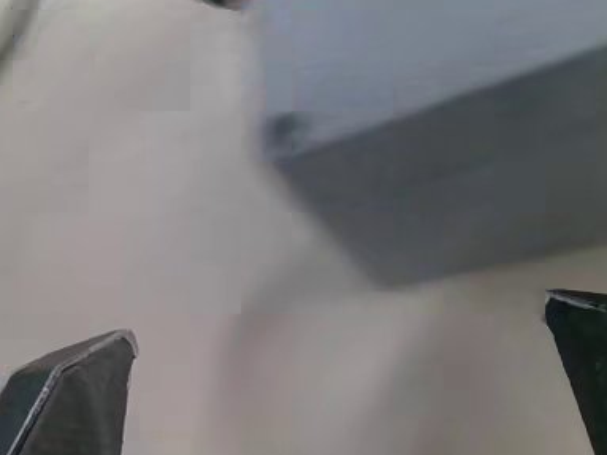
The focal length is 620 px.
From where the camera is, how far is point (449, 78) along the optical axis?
0.312ft

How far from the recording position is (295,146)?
0.342 ft

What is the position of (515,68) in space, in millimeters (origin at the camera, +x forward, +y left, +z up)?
(90, -31, 23)

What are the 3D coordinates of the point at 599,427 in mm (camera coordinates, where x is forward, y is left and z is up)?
(86, -43, -29)

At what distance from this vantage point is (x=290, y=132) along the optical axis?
0.348 feet

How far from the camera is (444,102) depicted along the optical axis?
95mm

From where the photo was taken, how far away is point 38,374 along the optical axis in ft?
0.252

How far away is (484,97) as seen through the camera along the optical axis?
0.309 feet

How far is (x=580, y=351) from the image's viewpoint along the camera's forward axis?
3.64 inches

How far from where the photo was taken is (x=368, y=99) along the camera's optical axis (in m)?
0.101

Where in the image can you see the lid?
[482,3]
